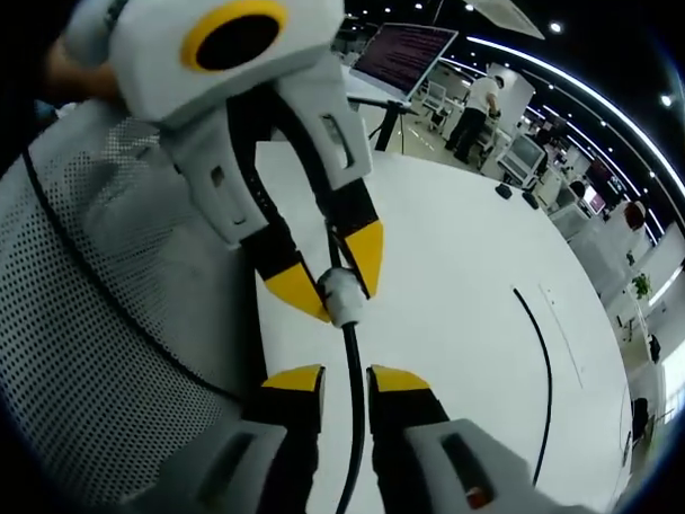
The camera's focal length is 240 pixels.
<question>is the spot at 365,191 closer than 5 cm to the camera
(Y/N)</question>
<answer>N.</answer>
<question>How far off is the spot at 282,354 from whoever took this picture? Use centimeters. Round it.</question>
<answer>21 cm.</answer>
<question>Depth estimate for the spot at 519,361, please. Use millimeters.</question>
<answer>270 mm.</answer>
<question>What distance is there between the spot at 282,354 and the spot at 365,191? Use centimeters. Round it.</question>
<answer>18 cm.</answer>
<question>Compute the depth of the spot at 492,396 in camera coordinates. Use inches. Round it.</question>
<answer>9 in.</answer>
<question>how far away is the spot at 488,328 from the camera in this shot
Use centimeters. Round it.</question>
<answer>30 cm.</answer>
